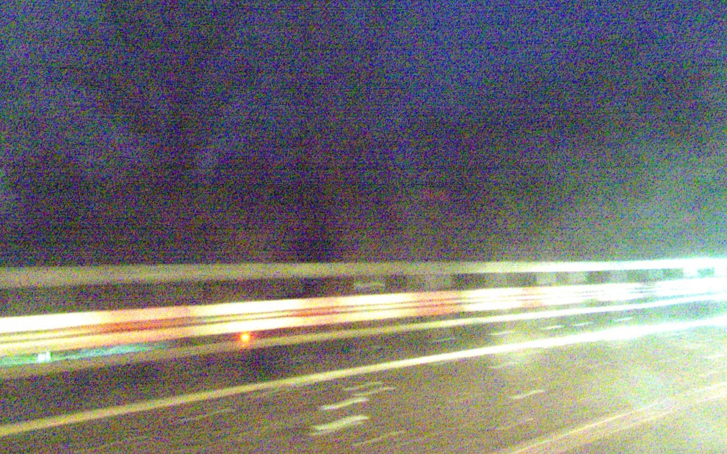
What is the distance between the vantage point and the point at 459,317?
342 inches

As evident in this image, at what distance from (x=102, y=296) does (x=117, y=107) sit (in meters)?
11.7

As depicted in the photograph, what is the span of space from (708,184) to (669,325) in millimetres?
21231

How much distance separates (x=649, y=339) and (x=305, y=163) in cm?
2661

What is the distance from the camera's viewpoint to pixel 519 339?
8772 mm

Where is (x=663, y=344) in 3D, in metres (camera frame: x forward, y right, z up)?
(8.73, 4.52, -1.71)

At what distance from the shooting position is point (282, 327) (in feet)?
21.2

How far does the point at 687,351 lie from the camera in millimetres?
8198

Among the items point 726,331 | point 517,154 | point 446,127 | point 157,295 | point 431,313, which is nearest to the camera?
point 157,295

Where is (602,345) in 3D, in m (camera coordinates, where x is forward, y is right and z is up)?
(8.68, 3.58, -1.70)

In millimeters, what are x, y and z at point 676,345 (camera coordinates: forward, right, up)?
(8619, 4648, -1697)

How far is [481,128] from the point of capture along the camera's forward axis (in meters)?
25.8

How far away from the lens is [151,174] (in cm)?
1789

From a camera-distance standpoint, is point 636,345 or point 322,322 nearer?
point 322,322

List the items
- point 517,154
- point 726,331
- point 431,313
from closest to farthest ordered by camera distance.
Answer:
point 431,313
point 726,331
point 517,154

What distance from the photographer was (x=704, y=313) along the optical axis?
40.0 ft

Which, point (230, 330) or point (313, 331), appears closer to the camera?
point (230, 330)

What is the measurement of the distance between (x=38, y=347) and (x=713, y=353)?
27.2 ft

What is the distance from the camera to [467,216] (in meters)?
30.4

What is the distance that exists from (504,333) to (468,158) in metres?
22.3

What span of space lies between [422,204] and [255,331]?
2264 cm

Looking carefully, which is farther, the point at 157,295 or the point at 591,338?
the point at 591,338

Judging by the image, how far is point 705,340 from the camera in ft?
30.0
